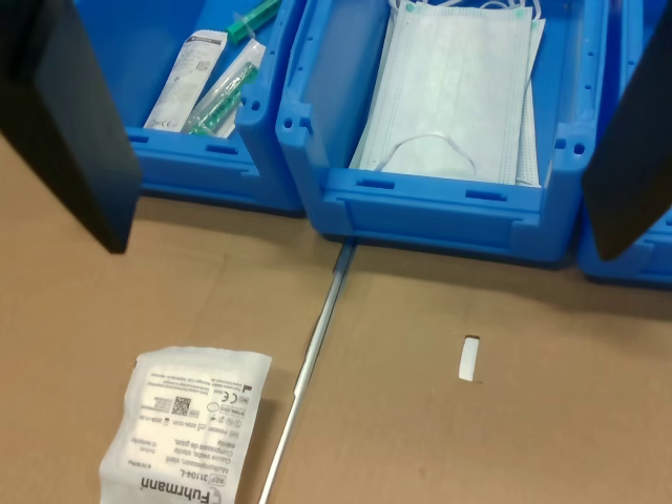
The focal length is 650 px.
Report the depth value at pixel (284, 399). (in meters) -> The camera is 0.354 meters from pixel (284, 399).
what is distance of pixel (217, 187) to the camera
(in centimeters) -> Around 41.9 centimeters.
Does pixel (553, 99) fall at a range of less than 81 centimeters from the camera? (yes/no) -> yes
